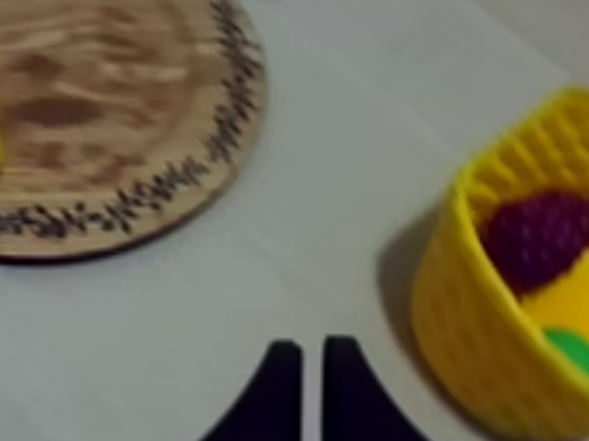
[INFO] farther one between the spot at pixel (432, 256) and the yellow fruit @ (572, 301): the yellow fruit @ (572, 301)
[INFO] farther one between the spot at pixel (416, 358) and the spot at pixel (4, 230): the spot at pixel (416, 358)
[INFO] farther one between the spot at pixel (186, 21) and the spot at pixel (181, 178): the spot at pixel (186, 21)
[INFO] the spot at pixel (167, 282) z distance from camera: 36 cm
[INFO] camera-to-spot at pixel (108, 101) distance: 40 cm
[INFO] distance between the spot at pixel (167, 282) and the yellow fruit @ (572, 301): 27 cm
